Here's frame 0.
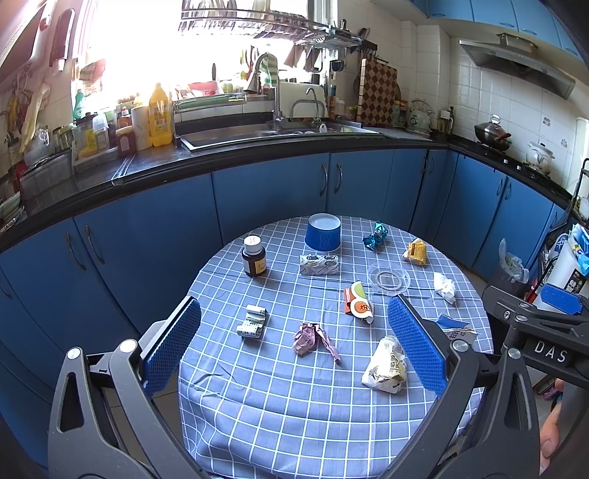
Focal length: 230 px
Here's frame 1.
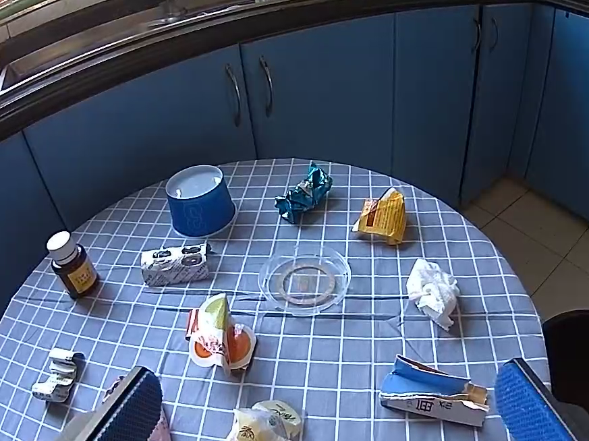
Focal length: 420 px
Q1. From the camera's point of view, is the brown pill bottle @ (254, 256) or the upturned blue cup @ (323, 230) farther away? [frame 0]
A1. Of the upturned blue cup @ (323, 230) and the brown pill bottle @ (254, 256), the more distant from the viewpoint is the upturned blue cup.

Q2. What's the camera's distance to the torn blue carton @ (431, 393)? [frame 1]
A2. The scene depth at the torn blue carton @ (431, 393) is 286 mm.

